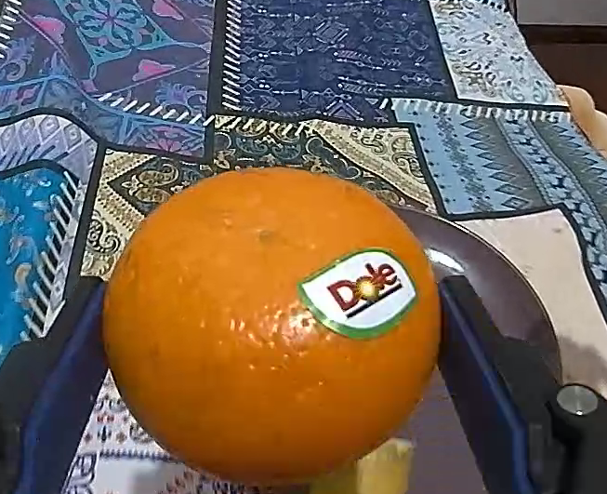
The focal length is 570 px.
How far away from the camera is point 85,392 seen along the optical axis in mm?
93

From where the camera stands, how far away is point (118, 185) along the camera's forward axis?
35.0 centimetres

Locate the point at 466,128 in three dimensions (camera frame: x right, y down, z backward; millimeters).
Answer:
(139, -96, -464)

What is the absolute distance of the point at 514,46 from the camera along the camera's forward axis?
529 millimetres

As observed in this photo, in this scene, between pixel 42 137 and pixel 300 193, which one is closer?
pixel 300 193

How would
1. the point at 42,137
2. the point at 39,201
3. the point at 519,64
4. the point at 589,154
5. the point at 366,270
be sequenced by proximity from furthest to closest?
the point at 519,64, the point at 589,154, the point at 42,137, the point at 39,201, the point at 366,270

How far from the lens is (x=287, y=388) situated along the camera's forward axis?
8.9 centimetres

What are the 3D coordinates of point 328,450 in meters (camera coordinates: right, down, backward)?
(0.005, 0.035, -0.095)

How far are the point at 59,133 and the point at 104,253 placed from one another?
0.283ft

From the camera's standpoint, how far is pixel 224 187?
0.343 ft

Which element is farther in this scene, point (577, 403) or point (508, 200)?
point (508, 200)

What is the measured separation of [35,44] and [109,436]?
0.959 ft

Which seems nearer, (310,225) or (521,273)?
(310,225)

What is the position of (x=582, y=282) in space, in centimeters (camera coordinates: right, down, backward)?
(18.9, 3.1, -35.8)

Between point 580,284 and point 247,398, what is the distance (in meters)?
0.332

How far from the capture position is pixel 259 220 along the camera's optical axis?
98mm

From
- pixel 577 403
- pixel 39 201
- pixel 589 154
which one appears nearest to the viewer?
pixel 577 403

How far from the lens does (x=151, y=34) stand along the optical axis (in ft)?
1.476

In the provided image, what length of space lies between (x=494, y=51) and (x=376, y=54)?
0.129m

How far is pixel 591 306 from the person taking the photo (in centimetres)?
34.6

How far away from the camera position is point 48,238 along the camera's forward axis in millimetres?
297

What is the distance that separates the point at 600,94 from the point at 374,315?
6.475 ft

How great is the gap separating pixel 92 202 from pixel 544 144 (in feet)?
1.211
